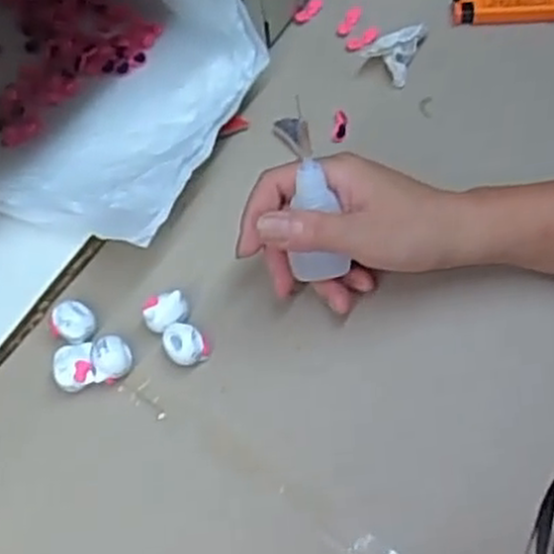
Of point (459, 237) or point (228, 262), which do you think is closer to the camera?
point (459, 237)

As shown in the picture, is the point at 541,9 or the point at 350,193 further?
the point at 541,9

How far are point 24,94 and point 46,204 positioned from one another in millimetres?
105

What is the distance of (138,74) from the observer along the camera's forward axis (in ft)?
1.784

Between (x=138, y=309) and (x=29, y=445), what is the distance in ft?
0.326

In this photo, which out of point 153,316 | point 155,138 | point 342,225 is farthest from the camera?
point 155,138

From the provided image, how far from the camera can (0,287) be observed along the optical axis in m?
0.475

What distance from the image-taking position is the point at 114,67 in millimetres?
548

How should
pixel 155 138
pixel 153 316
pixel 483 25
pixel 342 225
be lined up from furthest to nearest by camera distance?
pixel 483 25
pixel 155 138
pixel 153 316
pixel 342 225

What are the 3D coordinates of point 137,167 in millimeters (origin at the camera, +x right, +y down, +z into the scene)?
(-86, -67, 496)

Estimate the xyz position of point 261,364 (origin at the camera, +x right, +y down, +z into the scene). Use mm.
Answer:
(-9, 52, 463)

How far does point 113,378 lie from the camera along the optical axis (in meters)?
0.449

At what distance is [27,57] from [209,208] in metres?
0.172

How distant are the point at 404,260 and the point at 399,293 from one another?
4.5 centimetres

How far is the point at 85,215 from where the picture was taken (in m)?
0.459

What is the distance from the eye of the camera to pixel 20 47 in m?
0.562

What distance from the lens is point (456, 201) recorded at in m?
0.433

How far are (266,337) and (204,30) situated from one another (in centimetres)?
21.4

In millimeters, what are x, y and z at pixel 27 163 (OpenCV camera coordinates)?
(-157, -71, 509)

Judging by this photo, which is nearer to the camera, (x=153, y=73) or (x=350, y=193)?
(x=350, y=193)

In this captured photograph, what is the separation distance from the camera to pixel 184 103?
1.736 feet

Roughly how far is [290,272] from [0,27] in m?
0.293

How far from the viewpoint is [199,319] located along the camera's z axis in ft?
1.556
